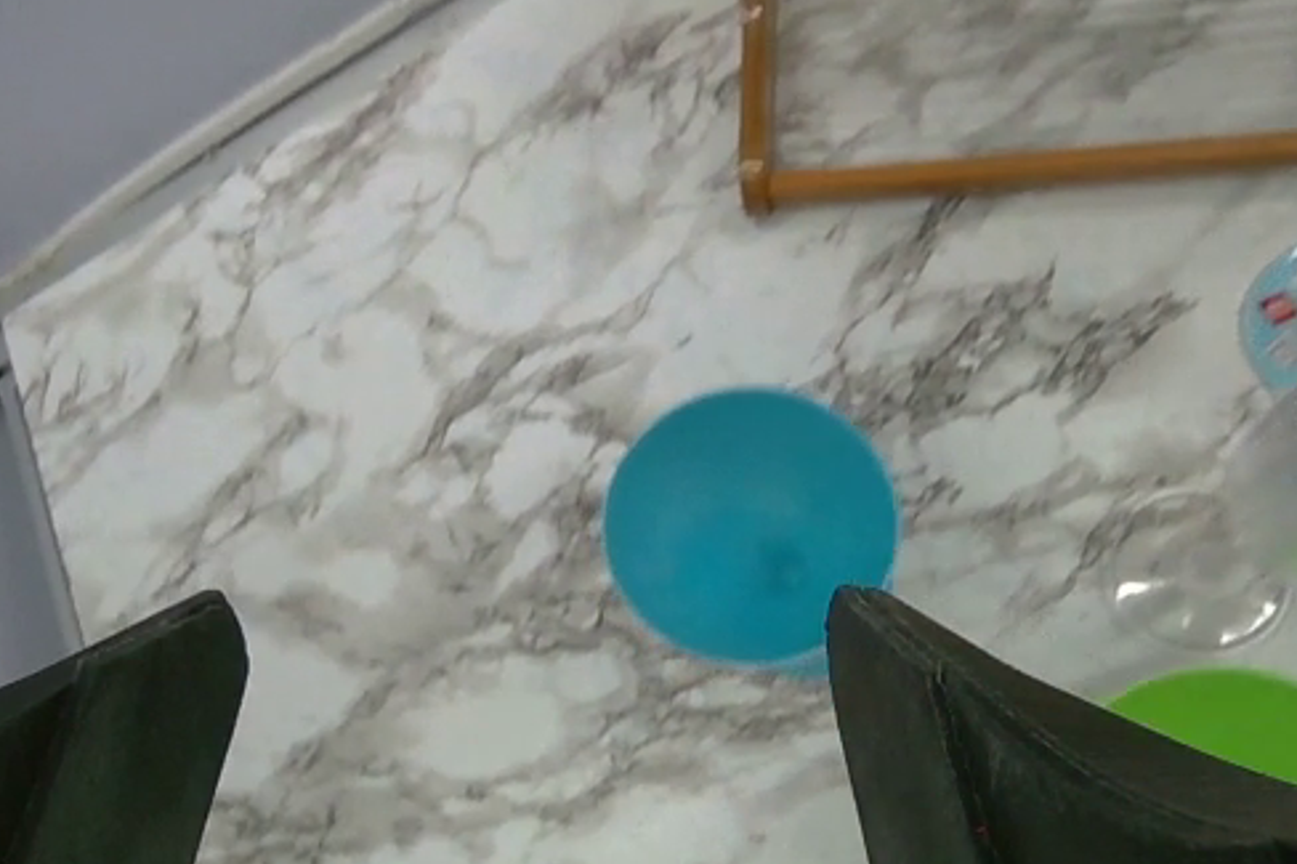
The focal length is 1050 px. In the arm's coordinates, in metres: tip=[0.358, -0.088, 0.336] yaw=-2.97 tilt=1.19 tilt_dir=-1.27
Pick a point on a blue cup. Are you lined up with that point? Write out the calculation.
Blue cup: pixel (753, 506)
Spot straight below the gripper: (783, 734)
Offset right in the image ≈ 0.007 m (measured in the arm's xy plane; from this camera angle, the point appears left of the landing spot)
Offset up in the image ≈ 0.068 m
Image right, in the arm's axes = (cos(yaw), sin(yaw)) = (cos(-2.97), sin(-2.97)) = (-0.985, -0.171)
Image up, in the arm's axes = (-sin(yaw), cos(yaw)) = (0.171, -0.985)
Move = offset right * image right + offset up * image up = 0.007 * (-0.985, -0.171) + 0.068 * (0.171, -0.985) = (0.005, -0.068) m
Target = tip + move = (0.358, -0.088) + (0.005, -0.068) = (0.363, -0.156) m
Distance to move = sqrt(0.005^2 + (-0.068)^2) = 0.068 m
Lined up (within 0.02 m)? 0.068 >= 0.02, so no
